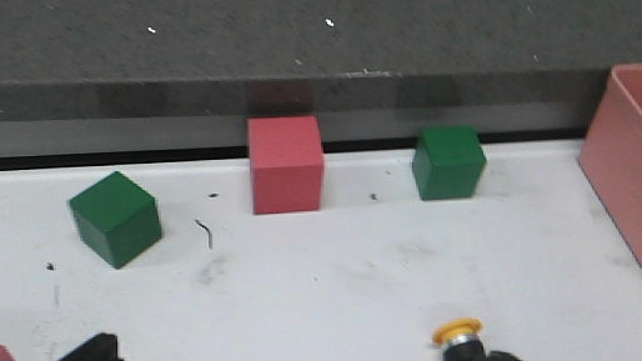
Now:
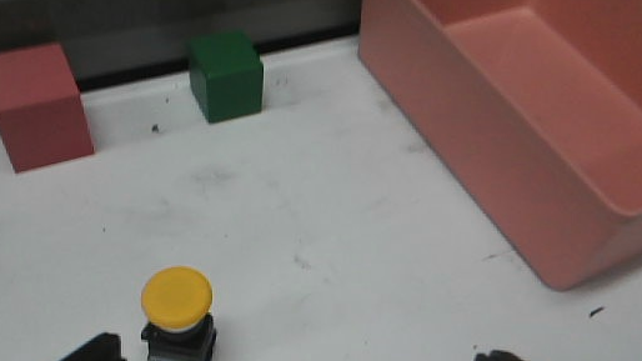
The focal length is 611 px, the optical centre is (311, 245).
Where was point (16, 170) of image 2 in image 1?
[255, 212]
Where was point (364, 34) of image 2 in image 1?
[589, 141]
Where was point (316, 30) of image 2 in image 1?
[540, 129]
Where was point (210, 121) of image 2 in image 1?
[423, 199]
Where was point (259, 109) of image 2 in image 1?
[470, 195]
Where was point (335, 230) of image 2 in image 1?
[525, 328]
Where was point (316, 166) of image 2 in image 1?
[516, 261]
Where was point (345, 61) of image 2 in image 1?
[564, 163]
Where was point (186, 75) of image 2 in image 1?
[410, 153]
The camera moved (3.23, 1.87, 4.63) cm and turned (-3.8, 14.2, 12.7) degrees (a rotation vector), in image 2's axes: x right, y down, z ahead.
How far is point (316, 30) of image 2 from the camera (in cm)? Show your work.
Match in image 1: (540, 129)
Lens distortion: small
Corrected for the turn = (540, 129) rotated by (3.8, -14.2, -12.7) degrees = (349, 64)
Shift in y = 64 - 30 = 34 px
Pixels from centre = 64 - 245 = -181 px
Depth = (focal length * move down - pixels from centre * move ahead) / shift = (611 * 1.87 - (-181) * 4.63) / 34 = (1142.57 - (-838.03)) / 34 = 1980.6 / 34 = 58.3 cm
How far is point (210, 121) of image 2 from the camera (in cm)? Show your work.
Match in image 1: (423, 199)
Lens distortion: small
Corrected for the turn = (423, 199) rotated by (3.8, -14.2, -12.7) degrees = (254, 152)
Shift in x = 254 - 210 = 44 px
Pixels from centre = 254 - 311 = -57 px
Depth = (focal length * move right - pixels from centre * move ahead) / shift = (611 * 3.23 - (-57) * 4.63) / 44 = (1973.53 - (-263.91)) / 44 = 2237.44 / 44 = 50.9 cm
